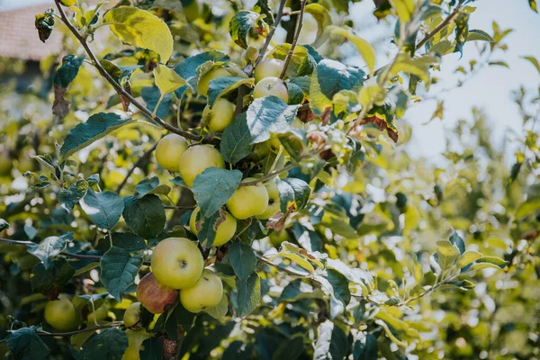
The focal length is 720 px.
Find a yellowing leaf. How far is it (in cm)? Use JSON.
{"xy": [141, 30], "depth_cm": 79.3}
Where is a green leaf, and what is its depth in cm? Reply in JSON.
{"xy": [91, 131], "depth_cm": 77.7}
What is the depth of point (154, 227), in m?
0.817
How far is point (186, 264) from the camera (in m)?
0.768
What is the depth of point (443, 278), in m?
0.915
